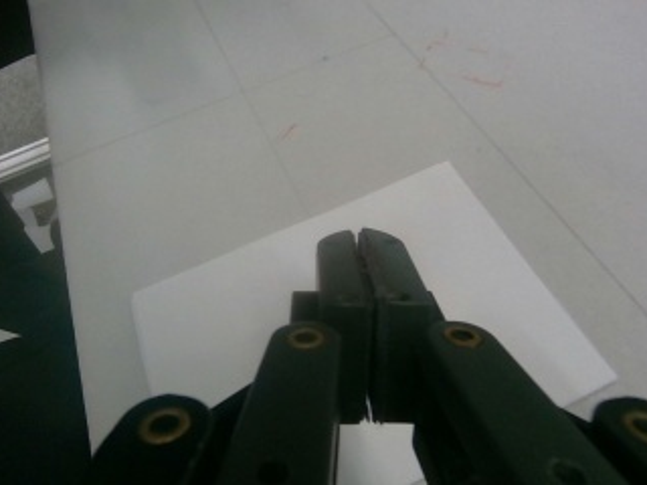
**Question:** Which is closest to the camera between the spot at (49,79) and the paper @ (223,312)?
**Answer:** the paper @ (223,312)

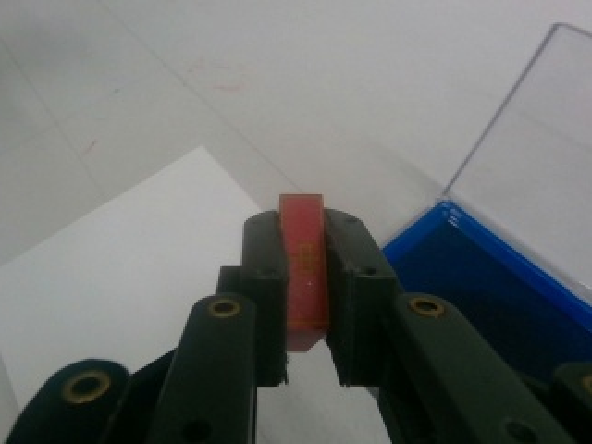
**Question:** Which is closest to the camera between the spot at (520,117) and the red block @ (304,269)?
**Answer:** the red block @ (304,269)

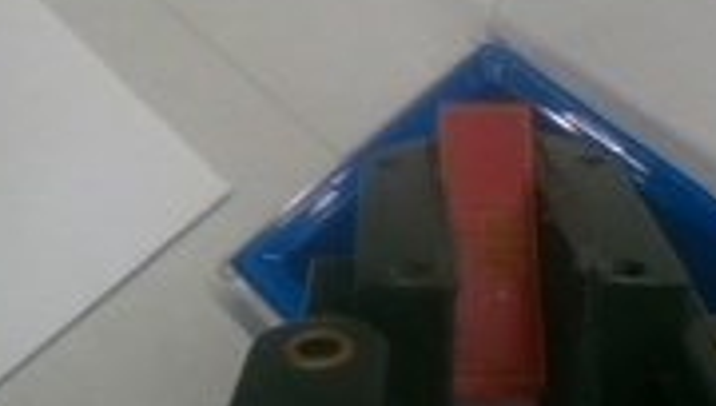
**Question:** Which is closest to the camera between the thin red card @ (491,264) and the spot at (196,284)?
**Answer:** the thin red card @ (491,264)

